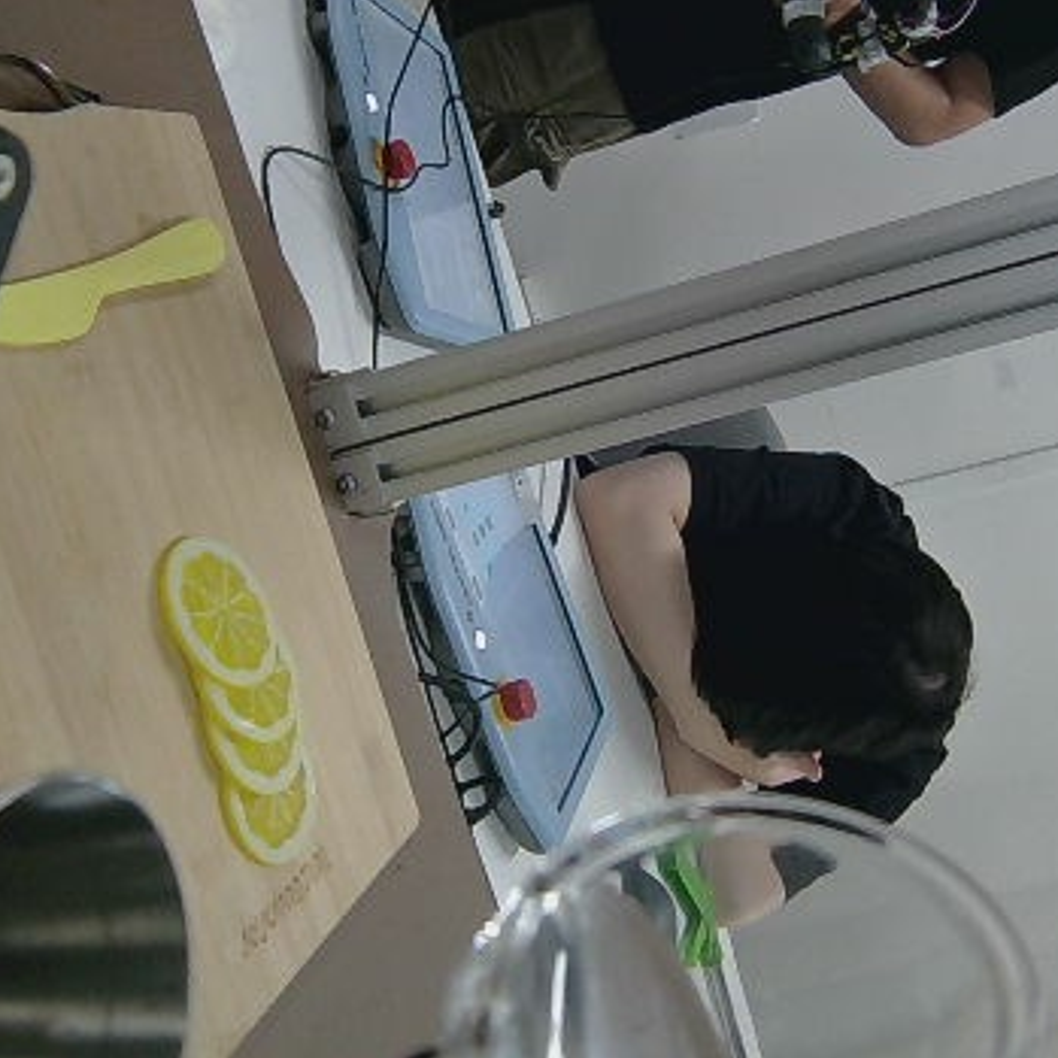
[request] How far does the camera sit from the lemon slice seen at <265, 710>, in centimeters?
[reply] 51.3
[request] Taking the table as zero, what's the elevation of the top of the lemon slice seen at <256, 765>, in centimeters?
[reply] 2.7
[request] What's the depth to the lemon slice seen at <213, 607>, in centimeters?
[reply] 50.4
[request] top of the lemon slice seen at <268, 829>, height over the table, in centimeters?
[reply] 2.1
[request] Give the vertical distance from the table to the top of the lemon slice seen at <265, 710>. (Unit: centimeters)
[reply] 2.9
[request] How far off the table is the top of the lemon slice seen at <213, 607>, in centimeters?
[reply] 2.9
